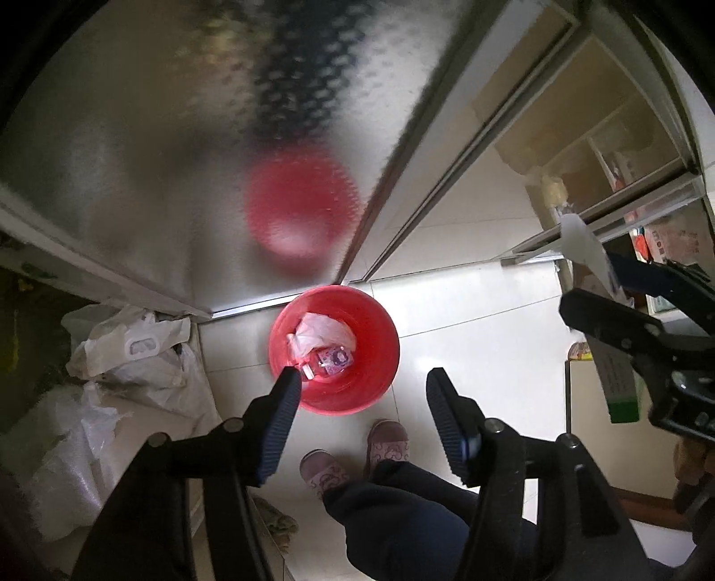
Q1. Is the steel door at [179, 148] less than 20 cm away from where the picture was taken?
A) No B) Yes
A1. B)

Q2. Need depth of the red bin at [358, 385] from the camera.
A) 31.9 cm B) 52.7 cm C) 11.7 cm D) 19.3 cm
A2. B)

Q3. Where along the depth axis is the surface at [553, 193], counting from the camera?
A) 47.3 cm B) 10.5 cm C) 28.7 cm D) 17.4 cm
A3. C)

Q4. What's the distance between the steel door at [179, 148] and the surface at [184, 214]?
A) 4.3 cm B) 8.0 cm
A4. B)

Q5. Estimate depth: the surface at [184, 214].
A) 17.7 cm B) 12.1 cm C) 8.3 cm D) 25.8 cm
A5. A)

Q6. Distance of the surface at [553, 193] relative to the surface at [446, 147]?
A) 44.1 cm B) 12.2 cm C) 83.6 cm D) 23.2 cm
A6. D)

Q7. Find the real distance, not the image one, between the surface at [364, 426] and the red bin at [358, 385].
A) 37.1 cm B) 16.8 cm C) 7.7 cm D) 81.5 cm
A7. B)

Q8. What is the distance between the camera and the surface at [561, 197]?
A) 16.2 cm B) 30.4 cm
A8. B)

